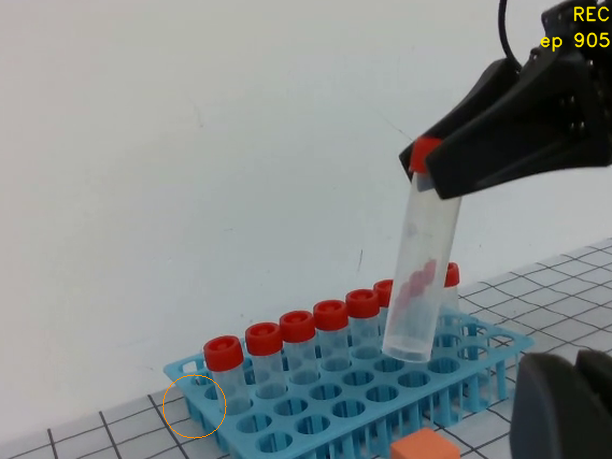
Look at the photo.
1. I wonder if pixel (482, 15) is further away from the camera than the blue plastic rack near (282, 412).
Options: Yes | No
Yes
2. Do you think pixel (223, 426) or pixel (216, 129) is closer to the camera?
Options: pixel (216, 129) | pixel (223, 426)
pixel (223, 426)
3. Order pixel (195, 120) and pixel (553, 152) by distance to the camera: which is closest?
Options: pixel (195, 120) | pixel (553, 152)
pixel (553, 152)
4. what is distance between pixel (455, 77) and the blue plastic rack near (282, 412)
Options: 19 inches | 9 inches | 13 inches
19 inches
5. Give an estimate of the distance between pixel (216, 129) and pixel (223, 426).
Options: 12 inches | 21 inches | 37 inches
12 inches
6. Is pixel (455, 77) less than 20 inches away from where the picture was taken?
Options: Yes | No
No
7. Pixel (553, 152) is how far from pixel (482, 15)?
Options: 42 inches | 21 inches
21 inches
